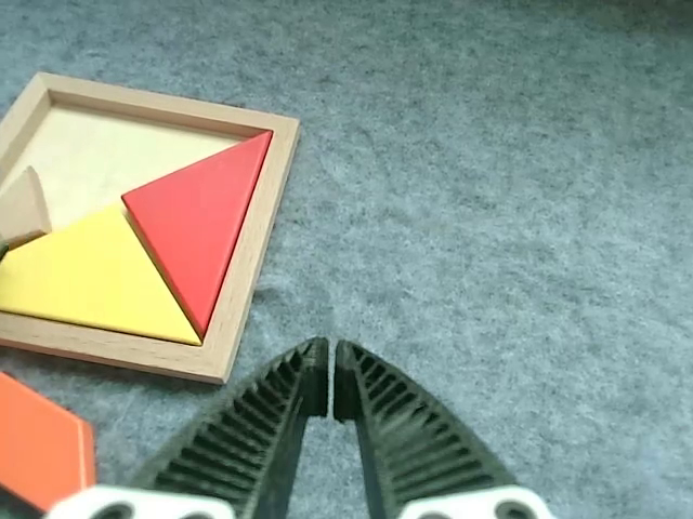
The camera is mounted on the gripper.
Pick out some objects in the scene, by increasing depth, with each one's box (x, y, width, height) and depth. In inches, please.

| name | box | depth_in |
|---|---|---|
| orange block | [0, 373, 95, 137] | 5.7 |
| light brown wooden piece | [0, 74, 299, 310] | 6.4 |
| yellow triangle block | [0, 207, 200, 138] | 6.9 |
| light brown wooden piece | [0, 167, 51, 82] | 7.2 |
| red triangle block | [122, 132, 150, 205] | 7.4 |
| wooden puzzle tray | [0, 74, 299, 309] | 8.3 |

